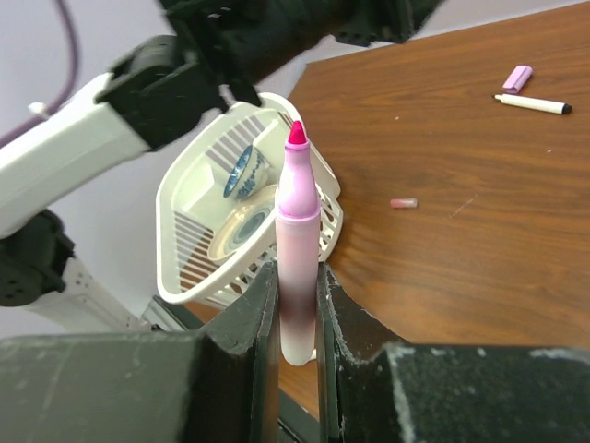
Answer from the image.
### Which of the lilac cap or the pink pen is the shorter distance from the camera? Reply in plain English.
Of the lilac cap and the pink pen, the lower depth value goes to the pink pen.

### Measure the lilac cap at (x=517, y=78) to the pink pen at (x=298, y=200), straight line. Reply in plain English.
The actual distance between the lilac cap at (x=517, y=78) and the pink pen at (x=298, y=200) is close to 21.7 in.

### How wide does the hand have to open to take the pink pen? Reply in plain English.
A gripper closing on the pink pen needs an opening of about 0.5 in.

